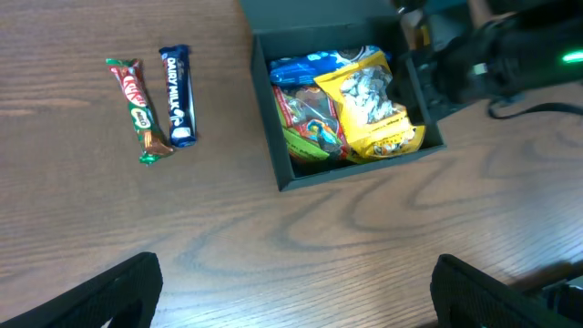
Which of the point at (419,225) and the point at (188,291) is at the front, depth-wise?
point at (188,291)
Give me the depth of the point at (237,115). [meters] No need to be exact.
0.40
What's the length of the vector from the point at (419,225) to the point at (29,146), in meters? No need to be exact.
0.50
is the point at (242,37) more distant from the lens than the point at (473,41)
yes
Which is at less depth: the point at (29,146) or the point at (426,201)?
point at (29,146)
Judging from the image, how far is the point at (188,291) from the point at (237,115), in meters? No need to be exact.
0.23
